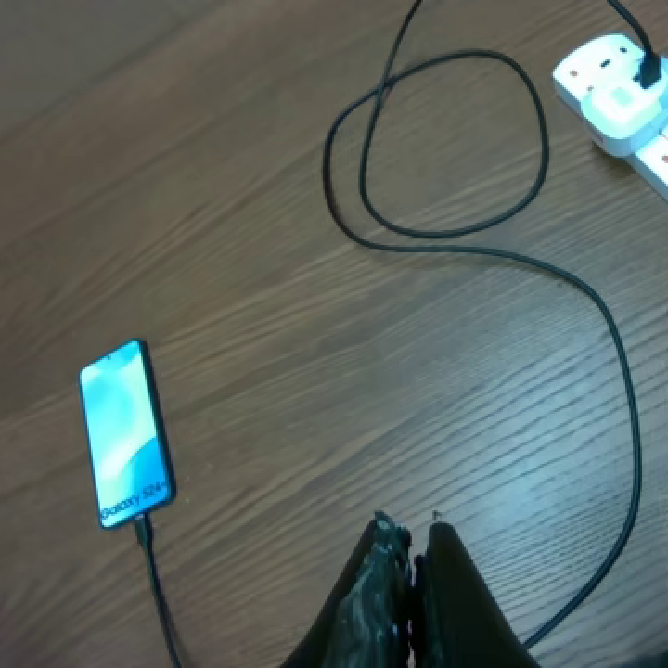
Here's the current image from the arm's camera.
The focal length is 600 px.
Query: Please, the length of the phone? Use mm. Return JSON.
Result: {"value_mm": 155}
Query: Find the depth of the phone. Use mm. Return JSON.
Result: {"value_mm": 544}
